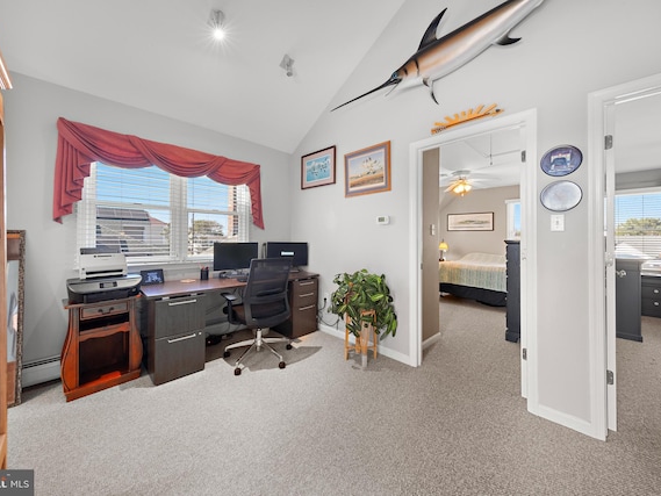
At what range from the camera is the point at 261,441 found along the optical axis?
163 cm

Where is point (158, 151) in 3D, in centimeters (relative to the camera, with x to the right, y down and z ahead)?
(-178, -99, 273)

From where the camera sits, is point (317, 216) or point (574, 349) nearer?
point (574, 349)

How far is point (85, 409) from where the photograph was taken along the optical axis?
6.22 feet

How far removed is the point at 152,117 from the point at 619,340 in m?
5.80

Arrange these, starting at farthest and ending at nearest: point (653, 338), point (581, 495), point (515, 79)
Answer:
point (653, 338)
point (515, 79)
point (581, 495)

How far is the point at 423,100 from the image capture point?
98.3 inches

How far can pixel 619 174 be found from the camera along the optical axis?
4.86m

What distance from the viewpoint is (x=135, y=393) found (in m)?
2.11

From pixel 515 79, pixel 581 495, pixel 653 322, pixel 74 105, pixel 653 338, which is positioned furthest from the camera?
pixel 653 322

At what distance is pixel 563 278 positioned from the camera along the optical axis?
1.83 m

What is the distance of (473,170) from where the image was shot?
515 centimetres

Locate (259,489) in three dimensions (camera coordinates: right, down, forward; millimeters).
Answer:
(-354, 1201, 1329)

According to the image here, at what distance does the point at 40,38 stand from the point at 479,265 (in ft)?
19.9

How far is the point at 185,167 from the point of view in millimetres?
2901

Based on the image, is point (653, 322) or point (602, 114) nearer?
point (602, 114)

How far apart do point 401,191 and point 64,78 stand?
314cm

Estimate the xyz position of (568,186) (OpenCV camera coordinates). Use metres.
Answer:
(1.55, -0.40, 1.78)

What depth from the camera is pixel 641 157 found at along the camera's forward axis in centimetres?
409

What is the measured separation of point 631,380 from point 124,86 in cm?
519

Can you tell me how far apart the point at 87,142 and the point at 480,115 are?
3.33 meters

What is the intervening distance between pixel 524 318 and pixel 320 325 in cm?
224

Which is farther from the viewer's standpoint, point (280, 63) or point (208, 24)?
point (280, 63)
